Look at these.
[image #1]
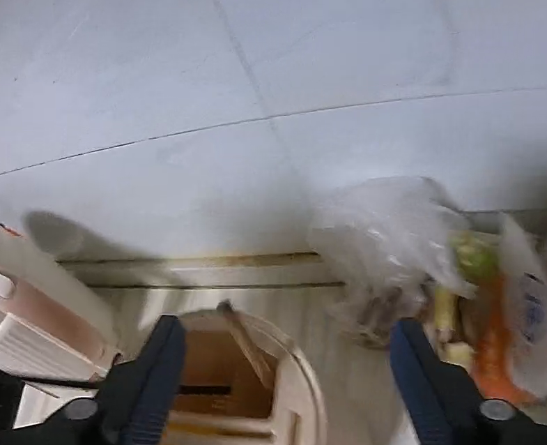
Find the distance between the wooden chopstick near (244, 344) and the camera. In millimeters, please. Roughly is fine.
239mm.
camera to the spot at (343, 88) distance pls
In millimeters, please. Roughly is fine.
Looks like 265mm.
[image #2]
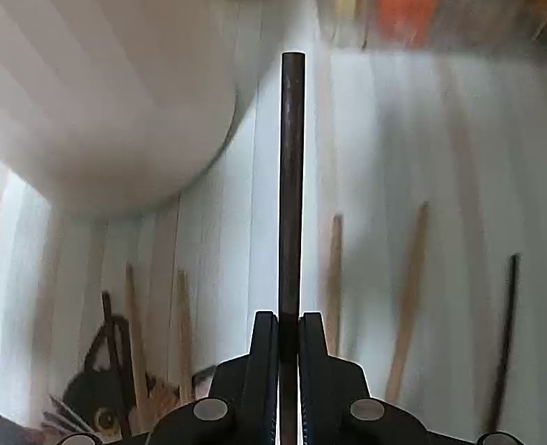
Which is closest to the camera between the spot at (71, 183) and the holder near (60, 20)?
That's the holder near (60, 20).
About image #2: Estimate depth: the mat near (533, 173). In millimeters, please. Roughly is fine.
Approximately 242mm.
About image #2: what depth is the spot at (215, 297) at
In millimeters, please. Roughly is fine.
Roughly 246mm.
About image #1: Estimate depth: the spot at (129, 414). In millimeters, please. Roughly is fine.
Roughly 77mm from the viewpoint.
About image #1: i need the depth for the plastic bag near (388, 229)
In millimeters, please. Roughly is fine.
Its depth is about 303mm.
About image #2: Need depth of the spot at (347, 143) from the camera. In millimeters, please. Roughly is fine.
264mm.
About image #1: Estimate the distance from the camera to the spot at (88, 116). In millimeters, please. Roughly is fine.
319mm from the camera.
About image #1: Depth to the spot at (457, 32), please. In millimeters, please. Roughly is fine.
About 213mm from the camera.
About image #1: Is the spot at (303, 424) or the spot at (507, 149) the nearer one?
The closer one is the spot at (303, 424).
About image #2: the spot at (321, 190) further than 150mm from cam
Yes.
